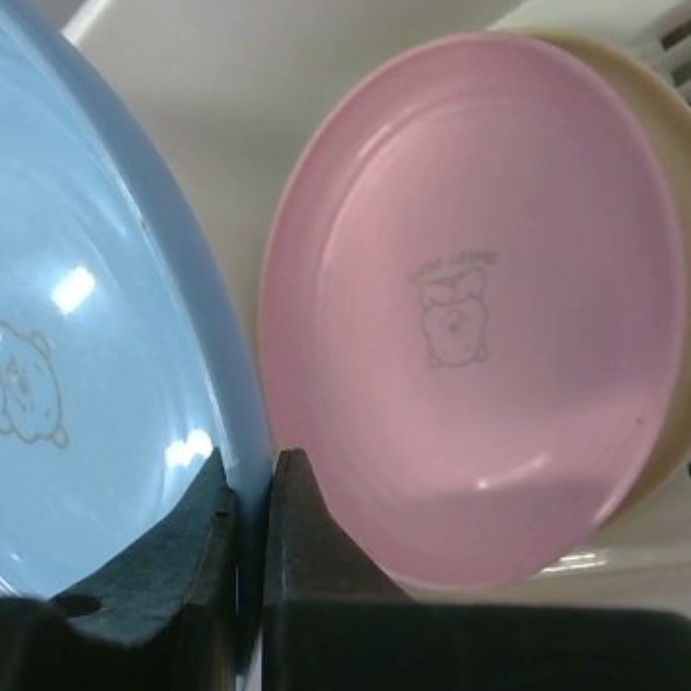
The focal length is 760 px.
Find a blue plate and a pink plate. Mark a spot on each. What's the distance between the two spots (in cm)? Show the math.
Blue plate: pixel (8, 355), depth ≈ 19.0 cm
Pink plate: pixel (473, 287), depth ≈ 28.5 cm
Gap across the image ≈ 14.2 cm
Depth gap = 28.5 - 19.0 = 9.5 cm
Straight-line distance = sqrt(gap across the image^2 + depth gap^2) = sqrt(14.2^2 + 9.5^2) = 17.1 cm
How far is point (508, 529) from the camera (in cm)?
26.2
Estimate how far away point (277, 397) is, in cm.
34.7
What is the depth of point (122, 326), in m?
0.158
